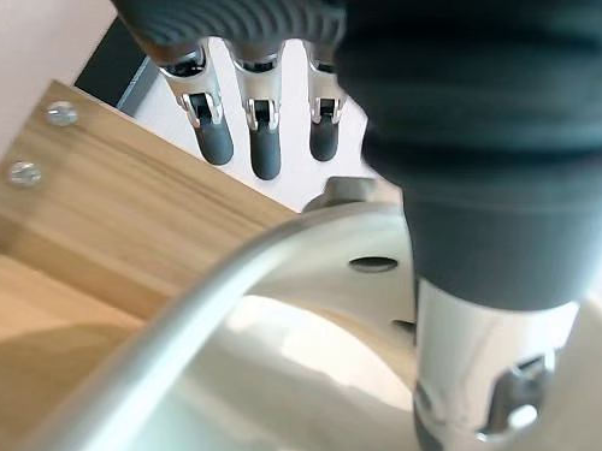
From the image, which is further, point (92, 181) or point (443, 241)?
point (92, 181)

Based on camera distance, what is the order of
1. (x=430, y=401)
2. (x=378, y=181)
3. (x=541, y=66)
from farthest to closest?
(x=378, y=181) > (x=430, y=401) > (x=541, y=66)

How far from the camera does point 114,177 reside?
134 millimetres

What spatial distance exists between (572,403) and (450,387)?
2.7 cm

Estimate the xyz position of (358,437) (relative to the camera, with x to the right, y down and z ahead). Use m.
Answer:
(0.019, 0.072, 0.125)

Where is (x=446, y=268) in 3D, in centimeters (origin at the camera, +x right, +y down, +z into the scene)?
(2.5, 0.8, 6.4)

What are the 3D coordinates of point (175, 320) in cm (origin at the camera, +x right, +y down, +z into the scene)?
(-2.9, 2.2, 8.5)

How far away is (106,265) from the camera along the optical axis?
5.08 inches

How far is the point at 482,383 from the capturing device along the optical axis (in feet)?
0.246

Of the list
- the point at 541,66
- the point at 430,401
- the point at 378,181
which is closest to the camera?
the point at 541,66

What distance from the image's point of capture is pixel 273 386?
0.124m

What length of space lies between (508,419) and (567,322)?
29 mm

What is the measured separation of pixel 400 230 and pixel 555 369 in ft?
0.152

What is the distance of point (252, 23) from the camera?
7.3cm

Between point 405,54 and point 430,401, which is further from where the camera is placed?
point 430,401

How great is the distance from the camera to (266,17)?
0.071m

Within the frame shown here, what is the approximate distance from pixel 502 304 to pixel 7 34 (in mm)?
212

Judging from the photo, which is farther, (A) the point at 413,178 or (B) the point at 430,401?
(B) the point at 430,401

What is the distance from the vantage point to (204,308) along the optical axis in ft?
0.298

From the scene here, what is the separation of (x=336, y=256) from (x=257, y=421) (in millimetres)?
51

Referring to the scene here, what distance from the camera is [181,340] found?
0.082 m

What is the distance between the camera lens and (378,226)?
104mm

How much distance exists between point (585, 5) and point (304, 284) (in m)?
0.099
